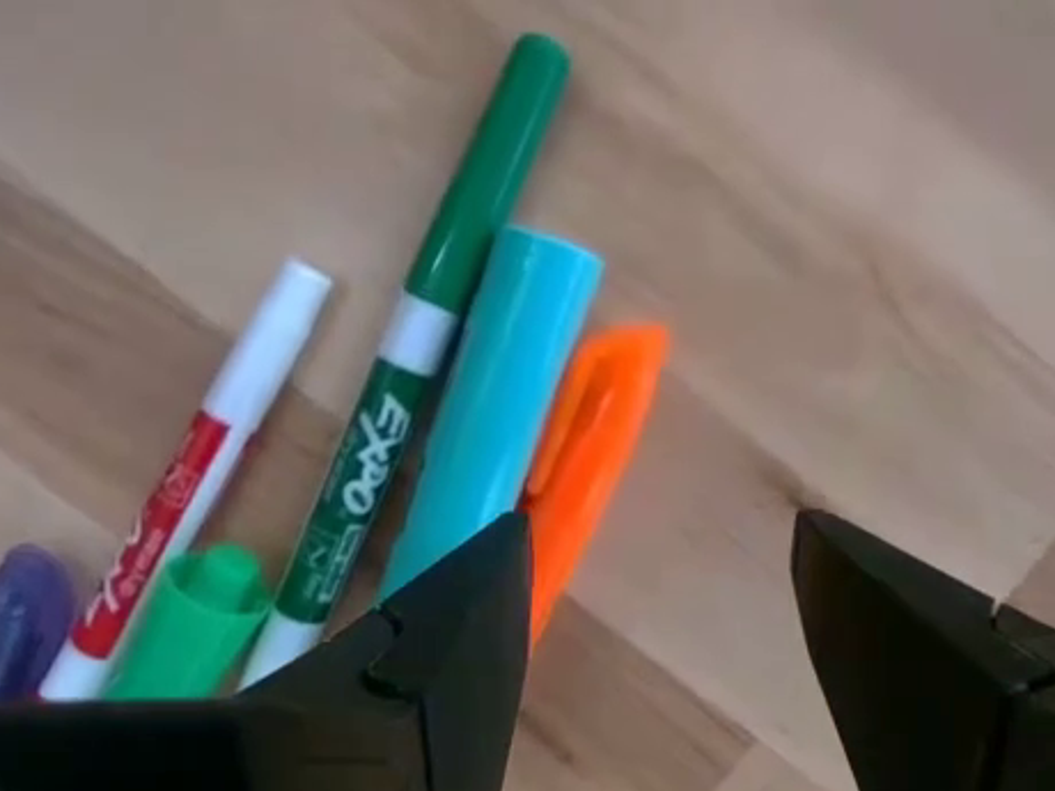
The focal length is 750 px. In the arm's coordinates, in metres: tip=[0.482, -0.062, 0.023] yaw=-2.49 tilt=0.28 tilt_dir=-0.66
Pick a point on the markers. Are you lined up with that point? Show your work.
Markers: at (505, 363)
Spot straight below the gripper: (666, 504)
Error right in the picture ~ -0.026 m
Error up in the picture ~ 0.026 m
Picture right, in the arm's axes = (cos(yaw), sin(yaw)) = (cos(-2.49), sin(-2.49)) = (-0.795, -0.606)
Picture up, in the arm's axes = (-sin(yaw), cos(yaw)) = (0.606, -0.795)
Move = error right * picture right + error up * picture up = -0.026 * (-0.795, -0.606) + 0.026 * (0.606, -0.795) = (0.036, -0.005) m
Target = tip + move = (0.482, -0.062) + (0.036, -0.005) = (0.518, -0.067) m
Length of the move = sqrt(0.036**2 + (-0.005)**2) = 0.036 m
Lined up (within 0.02 m)? 0.036 >= 0.02, so no
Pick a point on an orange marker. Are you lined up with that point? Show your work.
Orange marker: at (585, 468)
Spot straight below the gripper: (666, 504)
Error right in the picture ~ -0.014 m
Error up in the picture ~ 0.008 m
Picture right, in the arm's axes = (cos(yaw), sin(yaw)) = (cos(-2.49), sin(-2.49)) = (-0.795, -0.606)
Picture up, in the arm's axes = (-sin(yaw), cos(yaw)) = (0.606, -0.795)
Move = error right * picture right + error up * picture up = -0.014 * (-0.795, -0.606) + 0.008 * (0.606, -0.795) = (0.016, 0.002) m
Target = tip + move = (0.482, -0.062) + (0.016, 0.002) = (0.498, -0.060) m
Length of the move = sqrt(0.016**2 + 0.002**2) = 0.016 m
Lined up (within 0.02 m)? 0.016 < 0.02, so yes
